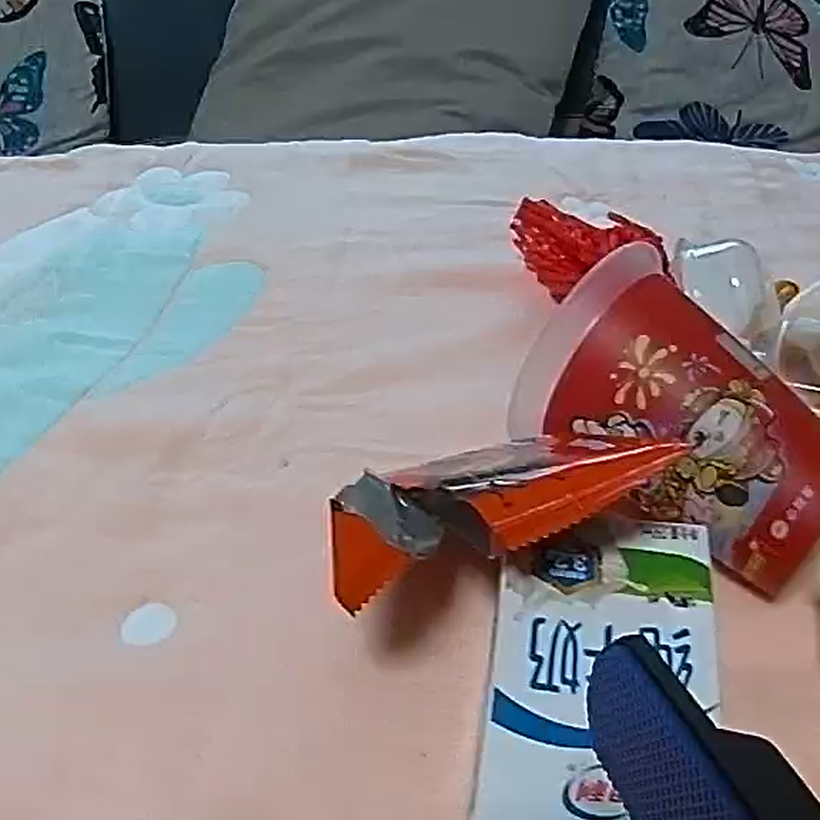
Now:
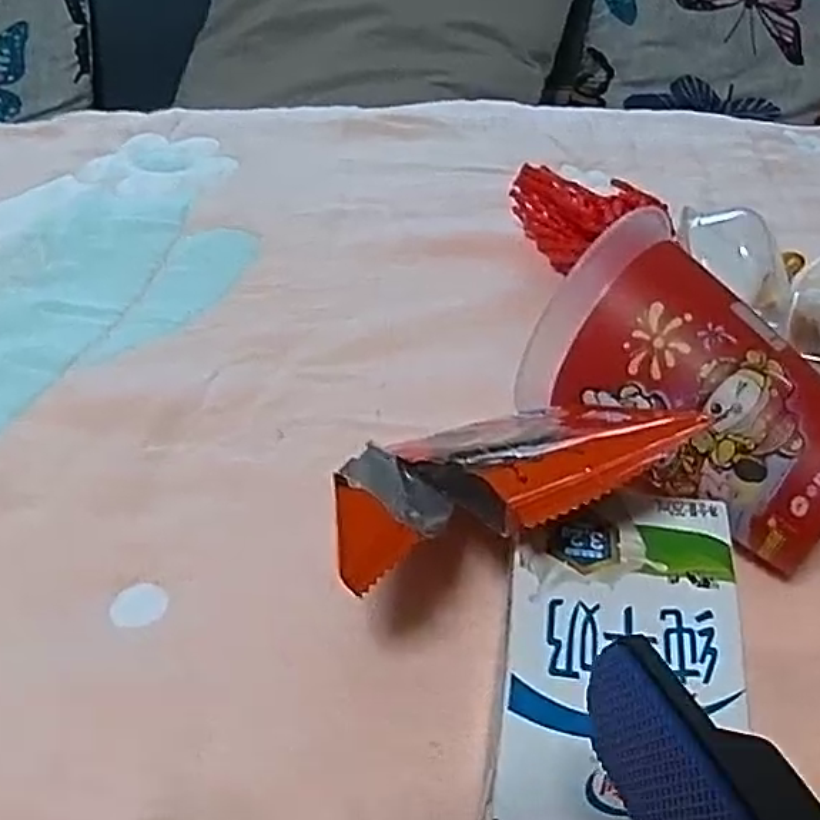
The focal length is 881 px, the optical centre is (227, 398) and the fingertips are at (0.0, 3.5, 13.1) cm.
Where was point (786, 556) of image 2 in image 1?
[768, 577]
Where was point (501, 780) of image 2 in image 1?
[483, 788]
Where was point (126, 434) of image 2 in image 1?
[136, 461]
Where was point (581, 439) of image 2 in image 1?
[564, 467]
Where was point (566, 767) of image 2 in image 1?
[547, 776]
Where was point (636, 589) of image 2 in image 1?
[617, 609]
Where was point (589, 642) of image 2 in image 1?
[569, 658]
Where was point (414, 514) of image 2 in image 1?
[406, 538]
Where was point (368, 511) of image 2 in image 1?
[361, 535]
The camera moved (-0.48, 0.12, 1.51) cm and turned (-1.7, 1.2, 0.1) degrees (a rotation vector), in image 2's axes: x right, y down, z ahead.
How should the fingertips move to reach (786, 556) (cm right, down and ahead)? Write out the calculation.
In image 1: (768, 577)
Lens distortion: too large to triangulate
Depth by eye: about 23.1 cm
Right of the camera: about 17.4 cm
Down from the camera: about 4.9 cm
Offset = (right, down, depth) - fingertips = (17.4, 4.9, 23.1) - (0.0, 3.5, 13.1) = (17.4, 1.4, 10.0) cm
Between the fingers? no
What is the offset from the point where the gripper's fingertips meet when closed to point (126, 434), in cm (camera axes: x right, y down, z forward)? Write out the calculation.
In image 1: (136, 461)
Lens distortion: small
With the camera's turn undone = (136, 461) rotated by (1.7, -1.2, -0.1) degrees = (118, 435)
Parallax in x = 118 - 126 = -8 px, too small to triangulate
Depth by eye: about 34.2 cm
Right of the camera = (x - centre x) * depth / focal length = (126 - 227) * 34.2 / 881 = -3.9 cm
Down from the camera = (y - centre y) * depth / focal length = (434 - 398) * 34.2 / 881 = 1.4 cm
Offset = (right, down, depth) - fingertips = (-3.9, 1.4, 34.2) - (0.0, 3.5, 13.1) = (-3.9, -2.1, 21.1) cm
Between the fingers? no
